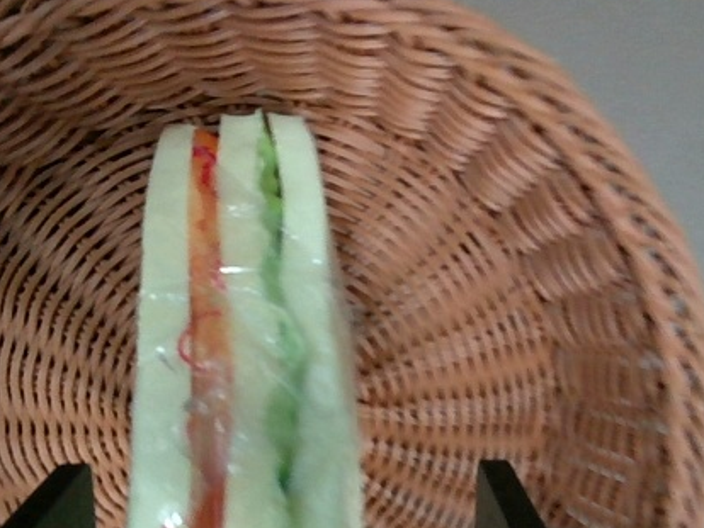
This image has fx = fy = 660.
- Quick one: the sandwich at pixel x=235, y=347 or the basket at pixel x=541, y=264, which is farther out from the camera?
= basket
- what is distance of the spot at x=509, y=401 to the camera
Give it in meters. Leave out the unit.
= 0.238
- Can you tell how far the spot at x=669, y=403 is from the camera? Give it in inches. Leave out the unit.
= 7.6
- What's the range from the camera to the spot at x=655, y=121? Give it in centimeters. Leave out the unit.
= 23.5
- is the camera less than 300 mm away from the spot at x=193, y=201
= Yes
